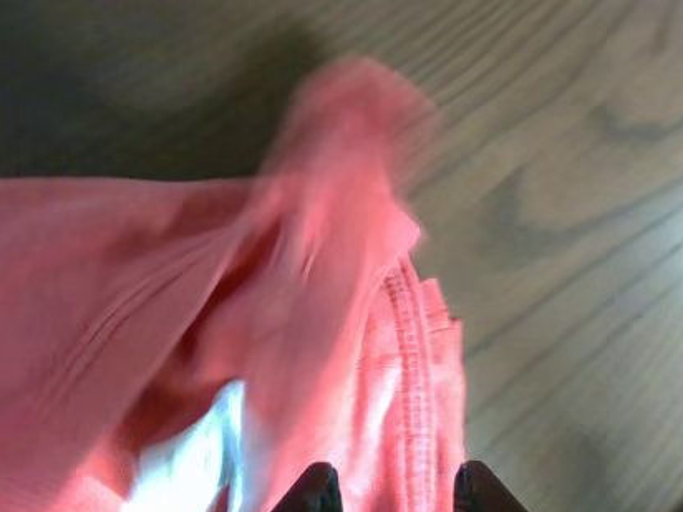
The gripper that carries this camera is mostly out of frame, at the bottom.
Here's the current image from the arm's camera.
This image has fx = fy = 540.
(1) Looking at the image, how far left or right of the fingertips is the cloth at pixel (75,299), in m? A rough figure will do. Number only. Use signs: + is left.
Solution: 0.10
(2) how far away is the cloth at pixel (75,299) from the camera in this shot
Use m. A rough figure will do. Number only.
Solution: 0.17
